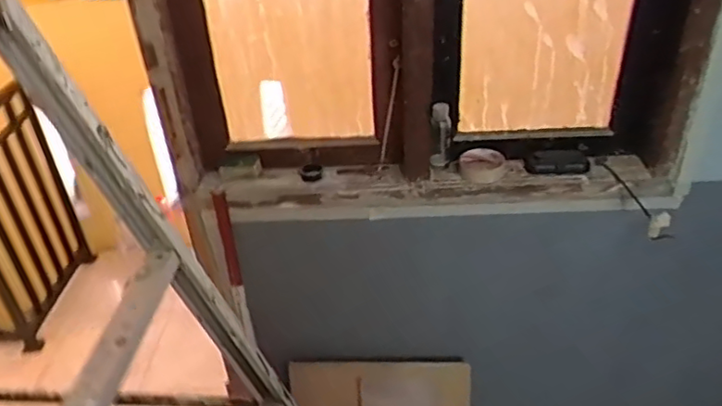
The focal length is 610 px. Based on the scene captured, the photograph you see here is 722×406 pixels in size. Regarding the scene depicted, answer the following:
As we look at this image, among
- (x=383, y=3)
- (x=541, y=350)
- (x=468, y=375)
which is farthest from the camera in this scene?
(x=541, y=350)

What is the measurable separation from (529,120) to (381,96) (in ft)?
0.88

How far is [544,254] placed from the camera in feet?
4.06

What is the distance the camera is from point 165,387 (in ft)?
7.78

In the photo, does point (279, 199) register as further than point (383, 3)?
Yes

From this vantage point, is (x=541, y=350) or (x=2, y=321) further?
(x=2, y=321)

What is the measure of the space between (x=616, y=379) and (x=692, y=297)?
0.944 ft

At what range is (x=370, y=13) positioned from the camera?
38.95 inches

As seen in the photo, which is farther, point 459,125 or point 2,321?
point 2,321

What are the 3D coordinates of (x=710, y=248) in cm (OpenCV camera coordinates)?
(64.6, 8.5, 113.2)

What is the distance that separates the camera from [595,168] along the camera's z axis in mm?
1051

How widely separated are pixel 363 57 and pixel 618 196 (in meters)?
0.50

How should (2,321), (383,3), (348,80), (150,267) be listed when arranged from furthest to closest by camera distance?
(2,321)
(348,80)
(383,3)
(150,267)

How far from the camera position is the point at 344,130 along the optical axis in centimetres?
110.7

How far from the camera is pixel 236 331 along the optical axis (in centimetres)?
75.0

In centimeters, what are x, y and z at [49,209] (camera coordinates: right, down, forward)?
(-122.8, 2.4, 241.2)

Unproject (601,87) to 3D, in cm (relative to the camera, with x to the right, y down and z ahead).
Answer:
(41.9, -20.1, 106.7)

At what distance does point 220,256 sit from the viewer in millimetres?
1144

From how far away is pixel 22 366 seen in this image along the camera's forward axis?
7.697 ft

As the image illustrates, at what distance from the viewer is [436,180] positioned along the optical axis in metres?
1.07

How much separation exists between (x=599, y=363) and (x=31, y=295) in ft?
6.75

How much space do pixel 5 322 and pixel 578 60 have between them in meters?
2.18

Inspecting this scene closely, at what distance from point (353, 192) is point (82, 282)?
6.266 feet
